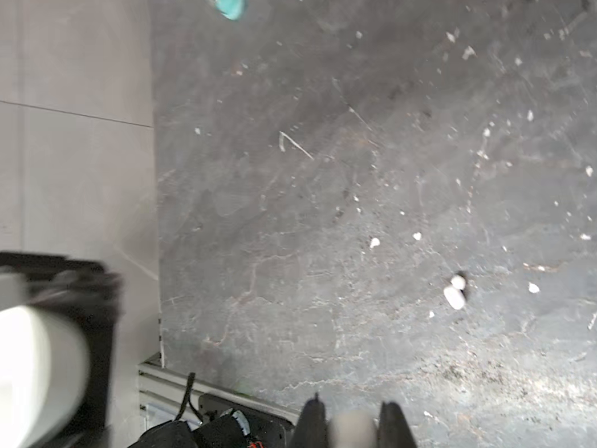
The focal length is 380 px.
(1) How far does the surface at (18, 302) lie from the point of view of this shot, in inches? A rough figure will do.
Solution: Roughly 5 inches
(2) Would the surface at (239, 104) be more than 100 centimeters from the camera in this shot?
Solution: No
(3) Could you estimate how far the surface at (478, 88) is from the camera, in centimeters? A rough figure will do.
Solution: Roughly 32 centimeters
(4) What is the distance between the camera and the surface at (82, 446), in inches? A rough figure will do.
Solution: Roughly 5 inches
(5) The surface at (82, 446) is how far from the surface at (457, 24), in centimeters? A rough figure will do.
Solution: Roughly 38 centimeters
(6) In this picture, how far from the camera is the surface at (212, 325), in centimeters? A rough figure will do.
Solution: Roughly 63 centimeters
